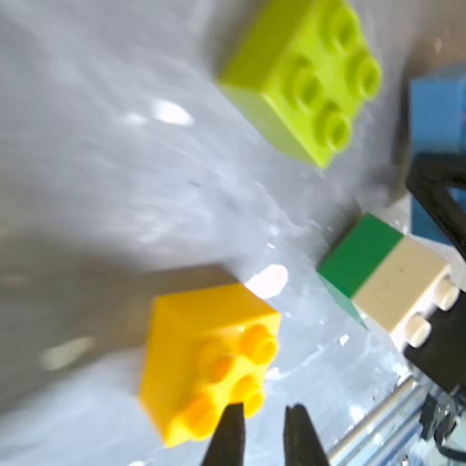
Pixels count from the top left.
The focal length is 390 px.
Input: A list of the two items meant to run from left to right was accidentally written right to left. Which item heads that mistaken list, the yellow brick located at (212, 329) or the lime brick located at (300, 75)?
(1) the lime brick (2) the yellow brick
Output: (1) the lime brick
Input: In a horizontally mirrored copy of this shot, the yellow brick located at (212, 329) sits on which side of the lime brick located at (300, 75), right or left?
(1) right (2) left
Output: (1) right
